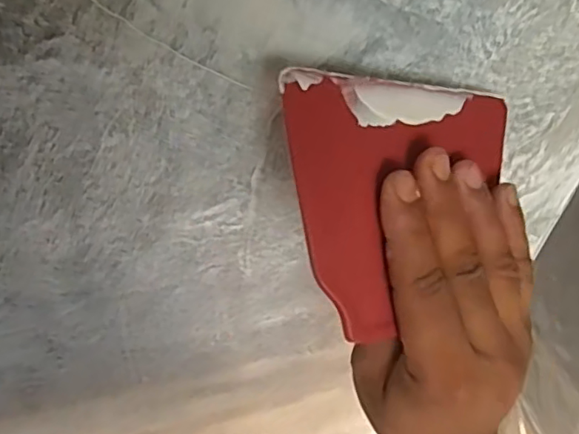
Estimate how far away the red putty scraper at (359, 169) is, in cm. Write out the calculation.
Opposite edges: (367, 77), (367, 343)
True size ≈ 11.4 cm
Size in the image = 343 - 77 = 266 px
Focal length ≈ 580 px
Depth = focal length · true size / size in the image = 580 · 11.4 / 266 = 24.9 cm
